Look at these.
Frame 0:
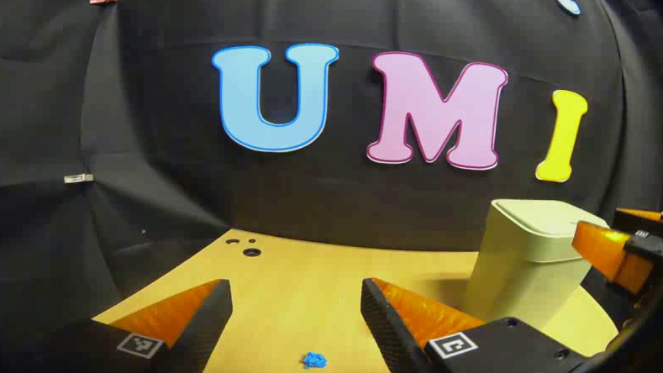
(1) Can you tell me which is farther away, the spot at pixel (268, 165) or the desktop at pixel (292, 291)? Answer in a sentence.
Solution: The spot at pixel (268, 165) sits farther back.
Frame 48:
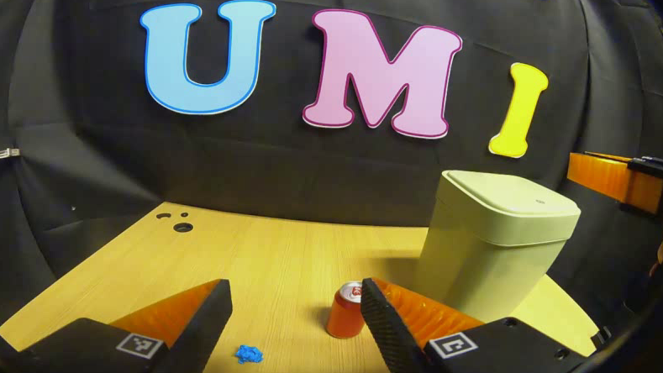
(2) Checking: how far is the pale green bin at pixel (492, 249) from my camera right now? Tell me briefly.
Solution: Estimated at 29.2cm.
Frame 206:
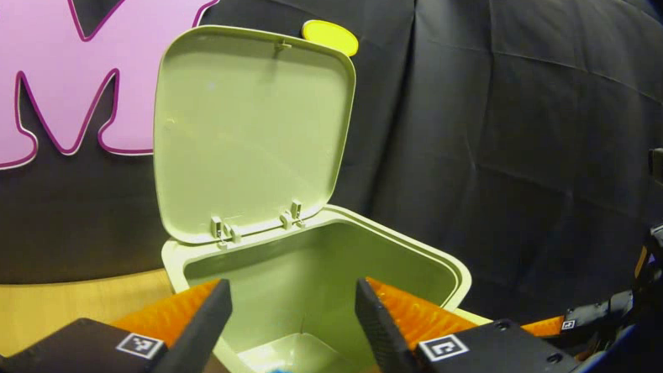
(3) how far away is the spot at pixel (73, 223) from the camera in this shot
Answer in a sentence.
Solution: It's roughly 27.0cm from the lens.
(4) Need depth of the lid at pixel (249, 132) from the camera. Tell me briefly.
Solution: 20.1cm or so.
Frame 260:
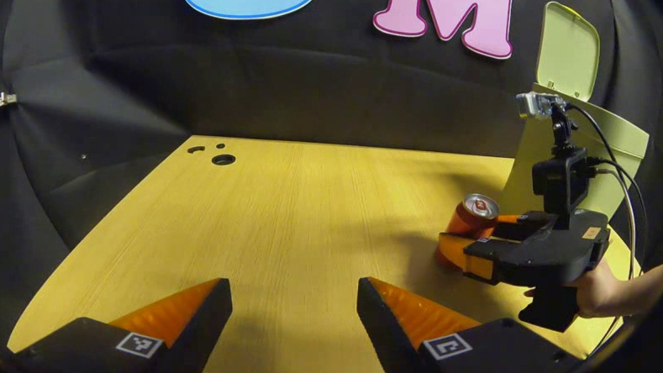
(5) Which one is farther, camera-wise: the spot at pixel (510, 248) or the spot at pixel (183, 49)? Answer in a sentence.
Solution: It would be the spot at pixel (183, 49).
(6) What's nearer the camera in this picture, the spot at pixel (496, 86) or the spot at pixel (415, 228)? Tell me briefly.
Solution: Should be the spot at pixel (415, 228).
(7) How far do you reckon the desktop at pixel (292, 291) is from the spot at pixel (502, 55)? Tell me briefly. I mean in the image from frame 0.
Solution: Looks like 87.3cm.
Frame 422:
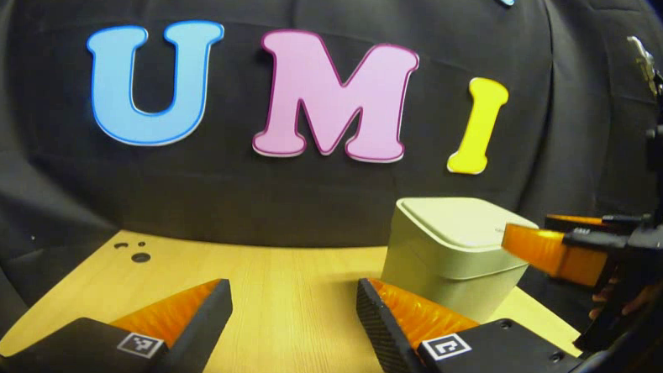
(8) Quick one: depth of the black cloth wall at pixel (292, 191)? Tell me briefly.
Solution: 63.9cm or so.
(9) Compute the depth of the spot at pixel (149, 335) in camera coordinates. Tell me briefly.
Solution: Roughly 7.4cm from the viewpoint.
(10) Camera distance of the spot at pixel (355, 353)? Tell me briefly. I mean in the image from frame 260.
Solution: Approximately 23.1cm.
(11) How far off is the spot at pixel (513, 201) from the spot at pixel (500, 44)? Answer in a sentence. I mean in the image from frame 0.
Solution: It comes to 47.1cm.
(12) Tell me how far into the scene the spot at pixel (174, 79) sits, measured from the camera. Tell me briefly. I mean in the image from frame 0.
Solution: Roughly 63.0cm from the viewpoint.
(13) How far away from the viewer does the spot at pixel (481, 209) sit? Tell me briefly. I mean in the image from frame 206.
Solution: 73.7cm.
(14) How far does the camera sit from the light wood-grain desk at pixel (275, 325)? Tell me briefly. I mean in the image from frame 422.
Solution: Somewhere near 45.3cm.
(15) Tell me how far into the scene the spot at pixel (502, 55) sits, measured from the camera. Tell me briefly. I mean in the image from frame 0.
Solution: Depth: 53.2cm.
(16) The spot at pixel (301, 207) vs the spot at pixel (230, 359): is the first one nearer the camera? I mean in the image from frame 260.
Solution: no
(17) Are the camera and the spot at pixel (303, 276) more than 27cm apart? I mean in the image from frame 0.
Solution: yes
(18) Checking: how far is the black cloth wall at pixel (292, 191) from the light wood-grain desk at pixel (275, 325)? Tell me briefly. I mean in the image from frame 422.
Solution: roughly 35.1cm
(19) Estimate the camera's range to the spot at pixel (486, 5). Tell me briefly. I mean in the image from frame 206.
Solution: Maybe 50.2cm.
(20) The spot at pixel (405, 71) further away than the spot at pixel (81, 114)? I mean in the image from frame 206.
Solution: yes
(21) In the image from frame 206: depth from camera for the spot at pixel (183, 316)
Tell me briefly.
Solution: Close to 9.5cm.
